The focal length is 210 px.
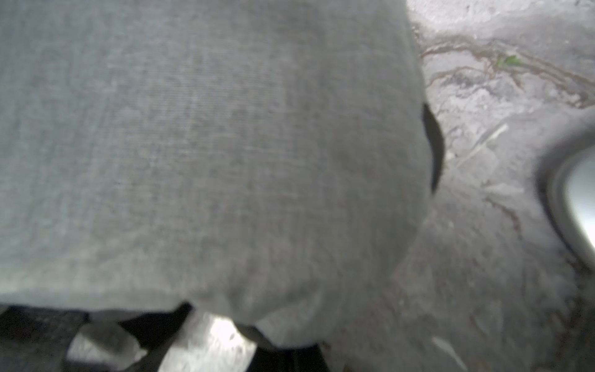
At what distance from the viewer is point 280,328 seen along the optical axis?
2.47 inches

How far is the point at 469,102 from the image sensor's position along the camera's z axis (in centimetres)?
10.7

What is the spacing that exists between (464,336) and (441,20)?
150 mm

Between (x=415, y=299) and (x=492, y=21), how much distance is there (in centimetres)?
14.5

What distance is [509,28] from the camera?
0.369ft

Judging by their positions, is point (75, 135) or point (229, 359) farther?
point (229, 359)

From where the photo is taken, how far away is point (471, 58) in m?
0.11

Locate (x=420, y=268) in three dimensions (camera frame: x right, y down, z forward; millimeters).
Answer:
(57, 35, 92)

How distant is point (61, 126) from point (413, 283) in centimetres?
12.7

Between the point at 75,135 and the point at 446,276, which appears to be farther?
the point at 446,276

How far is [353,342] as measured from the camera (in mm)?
90

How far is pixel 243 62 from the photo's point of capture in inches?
2.09

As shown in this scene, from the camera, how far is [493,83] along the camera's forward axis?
107mm

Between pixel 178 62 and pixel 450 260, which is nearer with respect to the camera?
pixel 178 62

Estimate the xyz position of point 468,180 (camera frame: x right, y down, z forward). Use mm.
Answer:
(84, -2, 98)

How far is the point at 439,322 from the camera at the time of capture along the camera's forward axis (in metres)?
0.09

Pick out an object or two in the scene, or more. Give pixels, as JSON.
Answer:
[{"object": "silver mouse", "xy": [579, 193]}]

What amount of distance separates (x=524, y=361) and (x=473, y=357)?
1.8 centimetres
